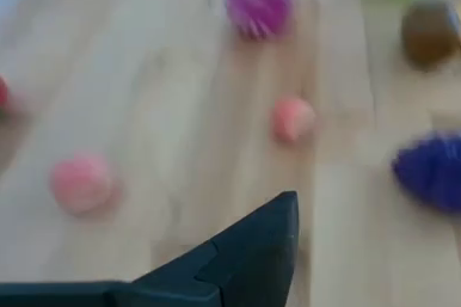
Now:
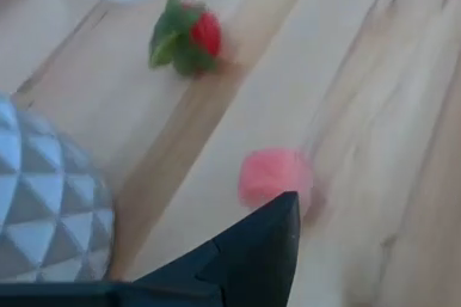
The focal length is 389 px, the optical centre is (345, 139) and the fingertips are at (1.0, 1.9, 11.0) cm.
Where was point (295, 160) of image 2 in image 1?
[98, 159]
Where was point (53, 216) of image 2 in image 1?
out of view
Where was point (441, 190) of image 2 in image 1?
[209, 163]
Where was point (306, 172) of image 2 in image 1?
[109, 169]
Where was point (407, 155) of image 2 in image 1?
[184, 147]
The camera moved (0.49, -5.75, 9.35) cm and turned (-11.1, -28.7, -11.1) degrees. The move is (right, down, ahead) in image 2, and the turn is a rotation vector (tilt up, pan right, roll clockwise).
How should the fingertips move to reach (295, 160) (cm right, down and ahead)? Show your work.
In image 1: (98, 159)
Lens distortion: small
With the camera's turn undone = (98, 159) rotated by (11.1, 28.7, 11.1) degrees = (325, 61)
Shift in y = 61 − 160 = -99 px
Pixels from centre = 61 − 139 = -78 px
Depth = (focal length × move down − pixels from centre × move ahead) / shift = (389 × (-5.75) − (-78) × 9.35) / (-99) = (-2236.75 − (-729.3)) / (-99) = -1507.45 / (-99) = 15.2 cm
Right of the camera = (x − centre x) × depth / focal length = (295 − 345) × 15.2 / 389 = -2.0 cm
Down from the camera = (y − centre y) × depth / focal length = (160 − 139) × 15.2 / 389 = 0.8 cm
Offset = (right, down, depth) − fingertips = (-2.0, 0.8, 15.2) − (1.0, 1.9, 11.0) = (-3.0, -1.1, 4.2) cm
Between the fingers? no
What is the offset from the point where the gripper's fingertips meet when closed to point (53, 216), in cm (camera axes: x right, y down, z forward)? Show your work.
In image 1: out of view, so can't triangulate
Depth by eye ≈ 14.4 cm
Right of the camera ≈ -11.0 cm
Down from the camera ≈ 2.9 cm
Offset = (right, down, depth) − fingertips = (-11.0, 2.9, 14.4) − (1.0, 1.9, 11.0) = (-12.0, 1.0, 3.4) cm
Between the fingers? no
